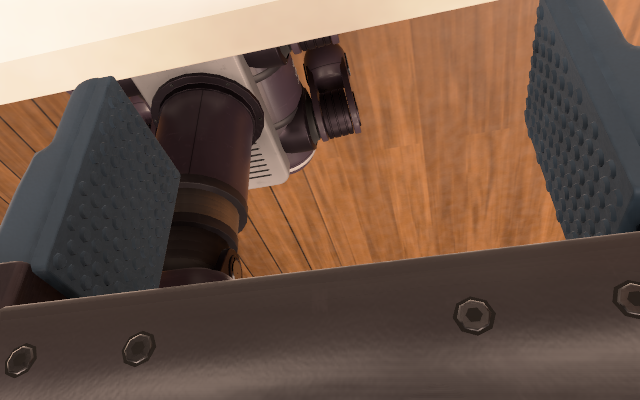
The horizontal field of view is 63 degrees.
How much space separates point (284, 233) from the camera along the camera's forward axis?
2.320 m

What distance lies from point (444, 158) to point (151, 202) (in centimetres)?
188.6

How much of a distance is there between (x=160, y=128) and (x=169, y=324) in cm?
81.5

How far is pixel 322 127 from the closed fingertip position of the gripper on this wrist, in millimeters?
906

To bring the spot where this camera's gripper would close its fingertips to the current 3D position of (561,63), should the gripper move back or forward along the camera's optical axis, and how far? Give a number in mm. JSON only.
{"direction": "back", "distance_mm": 32}

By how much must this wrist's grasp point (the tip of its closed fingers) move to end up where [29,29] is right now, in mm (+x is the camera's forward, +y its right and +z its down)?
(250, -213, -98)

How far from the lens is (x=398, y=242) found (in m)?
2.400

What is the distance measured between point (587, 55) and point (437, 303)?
0.190 ft

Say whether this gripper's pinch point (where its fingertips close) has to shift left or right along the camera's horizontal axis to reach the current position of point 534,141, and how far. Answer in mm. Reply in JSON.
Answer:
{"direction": "right", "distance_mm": 49}

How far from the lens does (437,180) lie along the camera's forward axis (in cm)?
204.4

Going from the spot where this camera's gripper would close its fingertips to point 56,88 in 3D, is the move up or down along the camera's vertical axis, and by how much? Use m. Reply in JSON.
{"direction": "up", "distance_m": 0.065}

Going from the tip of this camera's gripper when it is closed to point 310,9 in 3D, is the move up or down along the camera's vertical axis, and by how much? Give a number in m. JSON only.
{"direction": "up", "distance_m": 0.110}

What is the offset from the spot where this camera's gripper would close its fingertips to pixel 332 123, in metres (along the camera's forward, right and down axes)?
(0.896, 0.022, -0.125)

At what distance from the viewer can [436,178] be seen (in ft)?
6.673

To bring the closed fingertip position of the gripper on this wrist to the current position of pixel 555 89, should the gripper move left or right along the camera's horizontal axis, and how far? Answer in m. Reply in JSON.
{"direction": "right", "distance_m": 0.045}

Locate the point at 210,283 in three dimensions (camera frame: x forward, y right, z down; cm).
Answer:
(7.3, -1.5, 1.2)

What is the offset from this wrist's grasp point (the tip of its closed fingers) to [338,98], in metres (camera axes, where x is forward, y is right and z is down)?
(0.893, 0.034, -0.173)

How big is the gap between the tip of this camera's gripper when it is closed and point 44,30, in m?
0.336

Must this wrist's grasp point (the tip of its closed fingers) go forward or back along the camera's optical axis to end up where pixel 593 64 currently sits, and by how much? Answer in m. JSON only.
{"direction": "back", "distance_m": 0.038}

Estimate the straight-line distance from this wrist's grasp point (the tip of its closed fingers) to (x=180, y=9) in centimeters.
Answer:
28.2
